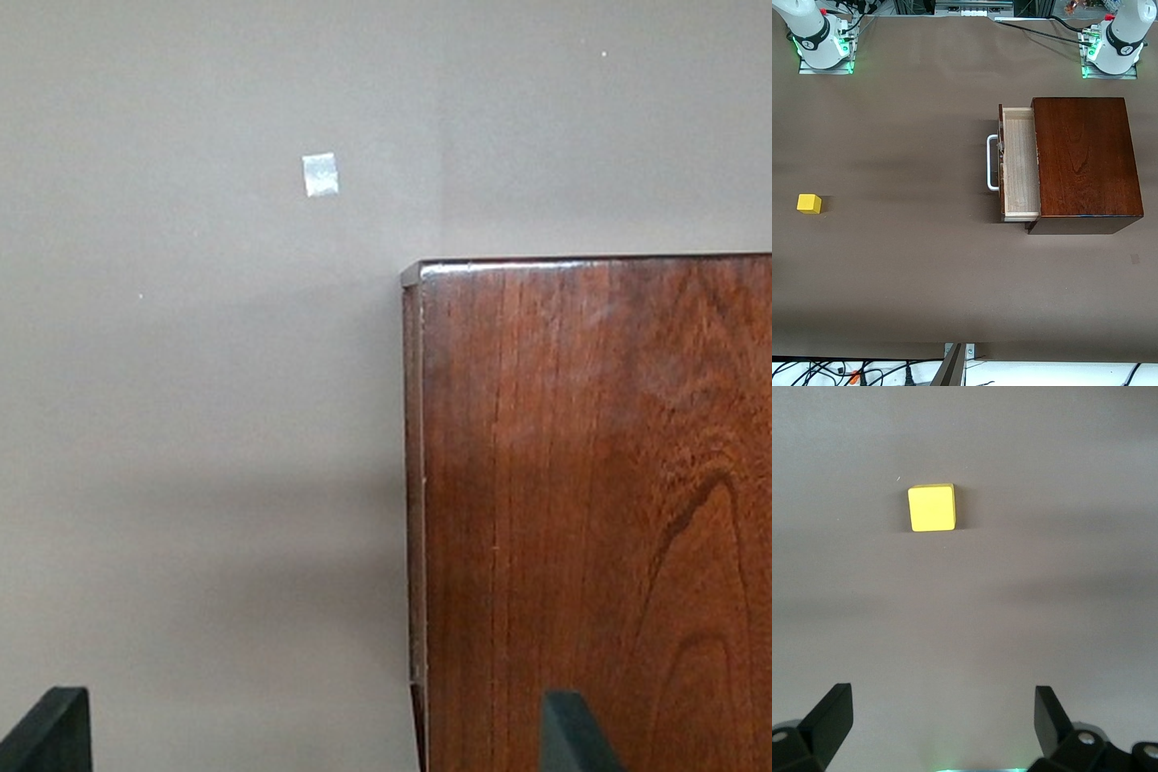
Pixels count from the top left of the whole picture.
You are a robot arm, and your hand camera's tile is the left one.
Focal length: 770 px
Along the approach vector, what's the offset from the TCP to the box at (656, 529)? The box at (656, 529) is 24.1 cm ahead.
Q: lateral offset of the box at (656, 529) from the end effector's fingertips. Probably 16.5 cm to the right.
